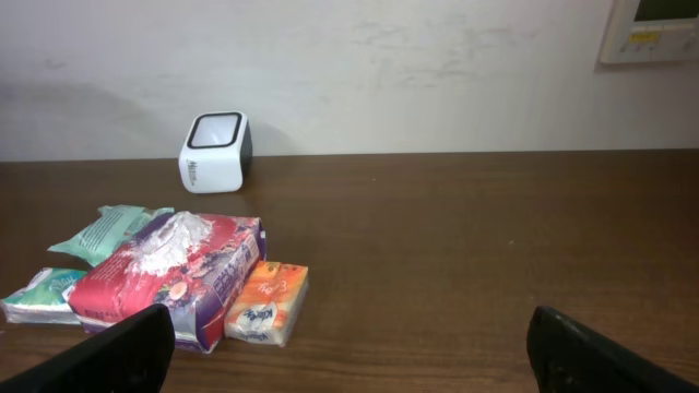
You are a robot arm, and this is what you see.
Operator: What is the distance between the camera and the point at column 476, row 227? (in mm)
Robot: Roughly 421 mm from the viewpoint.
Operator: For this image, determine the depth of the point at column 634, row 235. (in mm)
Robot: Somewhere near 393 mm.
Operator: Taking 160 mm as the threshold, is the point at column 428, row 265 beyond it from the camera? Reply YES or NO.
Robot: YES
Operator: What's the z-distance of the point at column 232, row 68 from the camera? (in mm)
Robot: I'd estimate 579 mm.
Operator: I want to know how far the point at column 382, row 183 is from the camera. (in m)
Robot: I'd say 0.528 m.
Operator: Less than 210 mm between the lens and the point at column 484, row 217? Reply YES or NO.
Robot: NO
